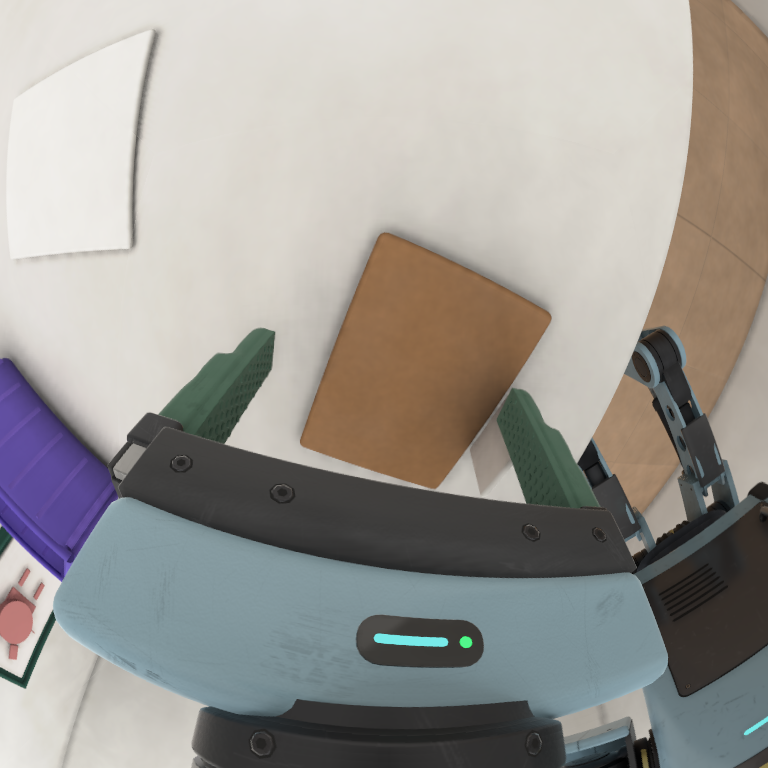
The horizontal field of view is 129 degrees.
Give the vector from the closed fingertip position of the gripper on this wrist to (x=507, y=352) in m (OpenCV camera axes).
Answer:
(0.062, -0.014, 0.020)

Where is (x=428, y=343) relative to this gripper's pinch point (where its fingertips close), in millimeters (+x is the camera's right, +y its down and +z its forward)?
(19, -18, 19)

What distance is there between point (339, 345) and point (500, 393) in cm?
9.3

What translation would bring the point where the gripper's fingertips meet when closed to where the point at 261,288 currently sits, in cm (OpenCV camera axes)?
(-6.9, -4.8, 1.5)

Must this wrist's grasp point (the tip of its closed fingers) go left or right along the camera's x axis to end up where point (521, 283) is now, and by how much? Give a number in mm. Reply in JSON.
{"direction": "right", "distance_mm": 67}

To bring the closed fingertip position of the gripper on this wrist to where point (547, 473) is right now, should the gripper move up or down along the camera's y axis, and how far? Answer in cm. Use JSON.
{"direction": "down", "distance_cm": 3.4}

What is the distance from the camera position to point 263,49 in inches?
3.98

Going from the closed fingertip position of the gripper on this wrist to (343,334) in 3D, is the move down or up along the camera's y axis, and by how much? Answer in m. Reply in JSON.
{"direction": "up", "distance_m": 0.022}

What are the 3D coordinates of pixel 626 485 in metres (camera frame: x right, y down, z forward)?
(1.161, 0.486, 1.291)

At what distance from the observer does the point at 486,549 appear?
5.6 cm

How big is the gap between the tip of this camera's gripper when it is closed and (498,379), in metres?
0.065

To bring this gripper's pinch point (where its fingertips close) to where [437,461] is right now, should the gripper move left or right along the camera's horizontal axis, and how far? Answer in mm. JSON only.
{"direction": "right", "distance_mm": 30}

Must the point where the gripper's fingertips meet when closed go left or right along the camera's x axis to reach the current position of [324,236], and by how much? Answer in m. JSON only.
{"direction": "left", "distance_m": 0.033}

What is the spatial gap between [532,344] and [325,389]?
0.381 feet

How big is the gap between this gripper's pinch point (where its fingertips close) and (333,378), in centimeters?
4.5

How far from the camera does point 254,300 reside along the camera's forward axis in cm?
17.1

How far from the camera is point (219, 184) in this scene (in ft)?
0.454

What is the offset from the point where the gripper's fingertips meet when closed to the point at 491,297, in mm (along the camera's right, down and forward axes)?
(49, -40, 5)

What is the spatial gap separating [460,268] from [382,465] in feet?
0.426

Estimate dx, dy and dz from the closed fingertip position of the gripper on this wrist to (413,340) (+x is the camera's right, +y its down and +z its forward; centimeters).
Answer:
(1.1, -1.9, 1.9)
